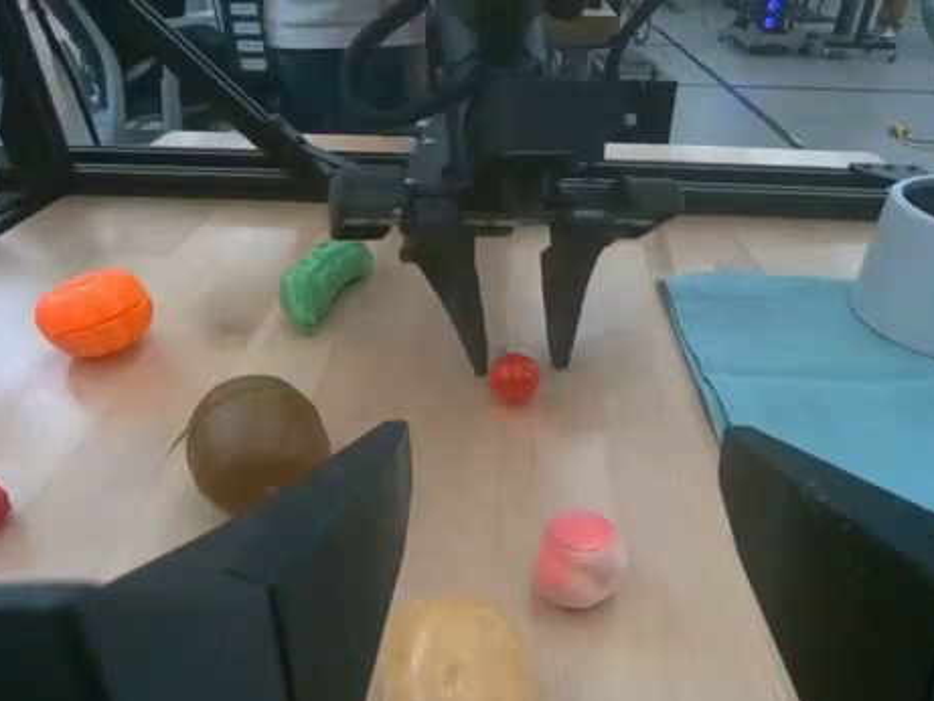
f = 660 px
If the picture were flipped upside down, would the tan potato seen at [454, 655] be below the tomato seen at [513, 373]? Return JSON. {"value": "no"}
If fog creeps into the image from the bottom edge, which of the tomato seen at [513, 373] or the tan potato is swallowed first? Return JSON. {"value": "the tan potato"}
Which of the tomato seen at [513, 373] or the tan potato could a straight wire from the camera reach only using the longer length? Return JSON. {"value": "the tomato"}
